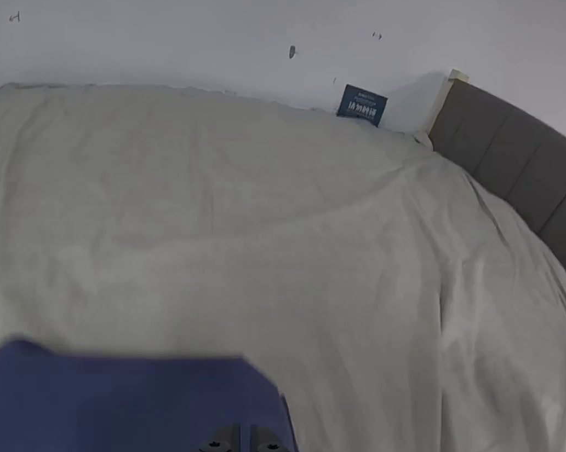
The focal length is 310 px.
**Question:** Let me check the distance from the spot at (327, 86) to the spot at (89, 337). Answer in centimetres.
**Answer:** The distance separating the spot at (327, 86) and the spot at (89, 337) is roughly 110.9 cm.

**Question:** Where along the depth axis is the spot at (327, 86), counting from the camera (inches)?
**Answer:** In this image, the depth of the spot at (327, 86) is roughly 42.4 in.

